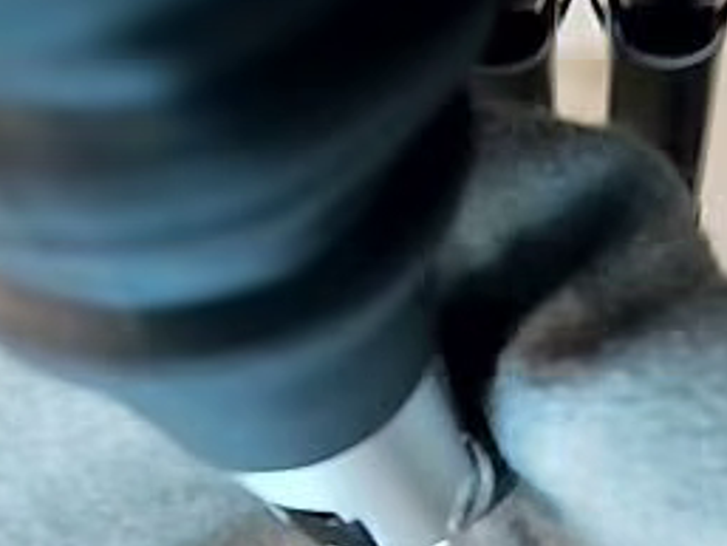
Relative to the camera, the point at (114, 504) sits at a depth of 9.8 centimeters.
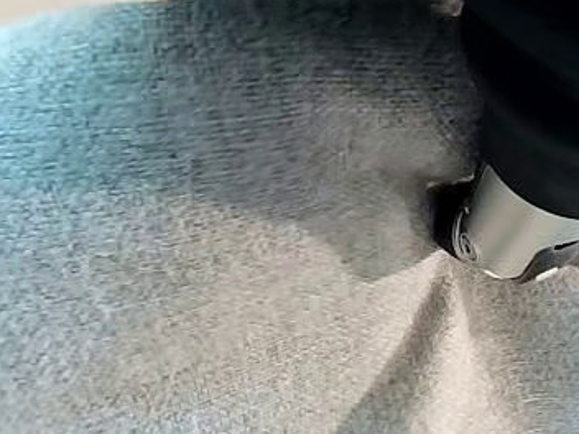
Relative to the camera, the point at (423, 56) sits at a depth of 7.7 centimeters.
